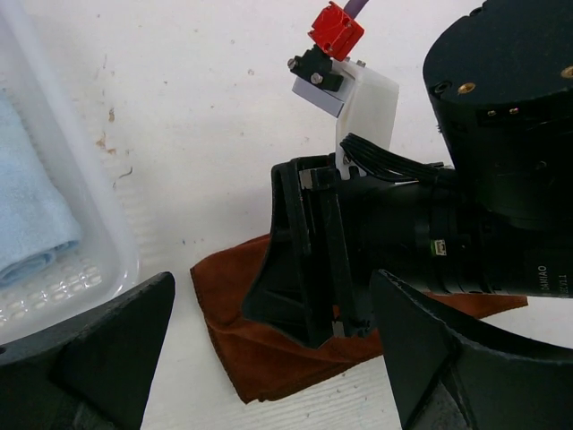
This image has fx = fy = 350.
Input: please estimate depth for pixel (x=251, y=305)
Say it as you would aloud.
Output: two hundred thirty-three millimetres
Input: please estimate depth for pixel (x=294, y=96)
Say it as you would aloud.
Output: four hundred seventeen millimetres
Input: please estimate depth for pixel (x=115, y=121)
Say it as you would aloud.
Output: three hundred sixty millimetres
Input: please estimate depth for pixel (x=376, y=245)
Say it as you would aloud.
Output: one hundred sixty-nine millimetres
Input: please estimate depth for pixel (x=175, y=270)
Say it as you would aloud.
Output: three hundred thirty-three millimetres
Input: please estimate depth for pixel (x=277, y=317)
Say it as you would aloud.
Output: two hundred fifteen millimetres
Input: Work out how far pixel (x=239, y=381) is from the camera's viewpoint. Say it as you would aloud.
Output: three hundred seven millimetres
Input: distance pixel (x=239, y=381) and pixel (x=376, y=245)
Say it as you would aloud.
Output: two hundred nine millimetres
